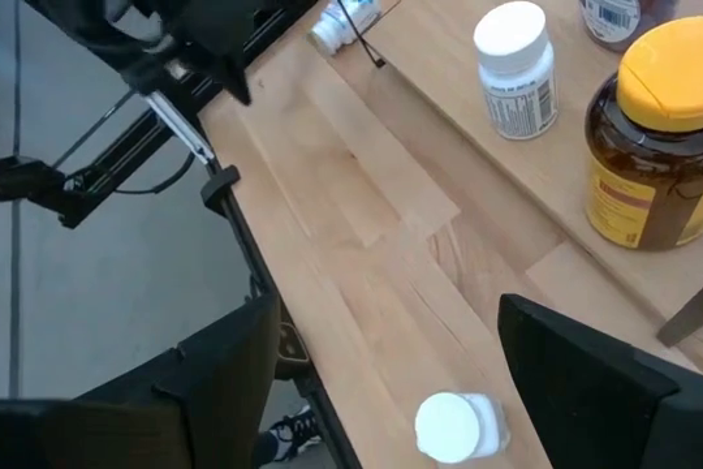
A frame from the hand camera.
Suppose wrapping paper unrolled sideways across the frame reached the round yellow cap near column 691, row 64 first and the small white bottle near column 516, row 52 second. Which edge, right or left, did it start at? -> right
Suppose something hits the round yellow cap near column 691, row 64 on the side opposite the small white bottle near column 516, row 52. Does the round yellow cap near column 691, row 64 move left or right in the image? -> left
